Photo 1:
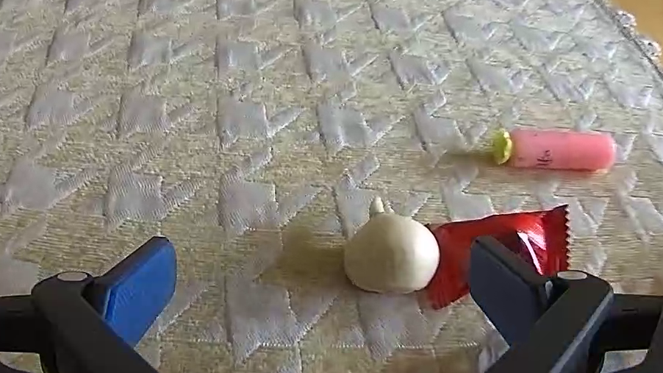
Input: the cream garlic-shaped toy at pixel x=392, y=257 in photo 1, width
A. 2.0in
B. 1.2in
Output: B.
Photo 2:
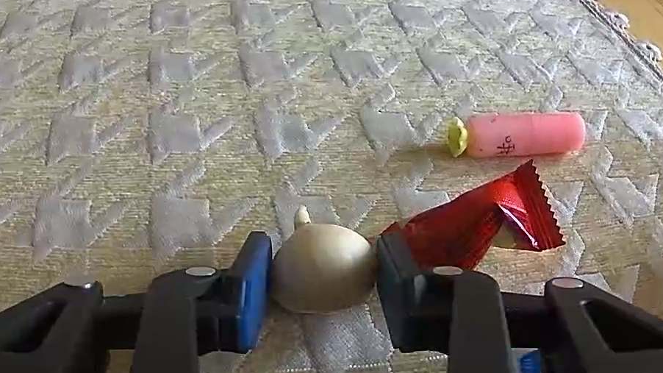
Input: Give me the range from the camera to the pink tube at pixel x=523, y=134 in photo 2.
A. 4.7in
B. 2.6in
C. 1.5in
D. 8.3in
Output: D.
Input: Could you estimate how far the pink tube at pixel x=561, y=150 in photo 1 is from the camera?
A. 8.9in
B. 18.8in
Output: A.
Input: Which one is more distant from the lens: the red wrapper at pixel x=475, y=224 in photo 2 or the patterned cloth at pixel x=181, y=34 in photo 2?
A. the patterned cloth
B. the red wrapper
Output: A.
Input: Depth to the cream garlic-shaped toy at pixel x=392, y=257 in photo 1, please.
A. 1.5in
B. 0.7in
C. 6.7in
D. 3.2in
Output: C.
